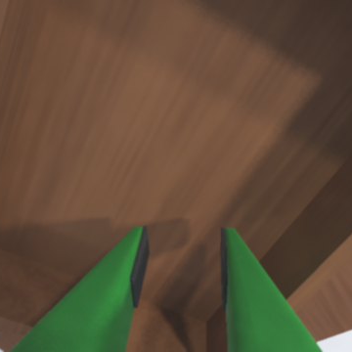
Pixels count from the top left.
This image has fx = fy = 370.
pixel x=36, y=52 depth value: 0.13 meters
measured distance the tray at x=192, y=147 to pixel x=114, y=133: 0.03 meters
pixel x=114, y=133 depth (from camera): 0.15 meters
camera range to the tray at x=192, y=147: 0.15 meters
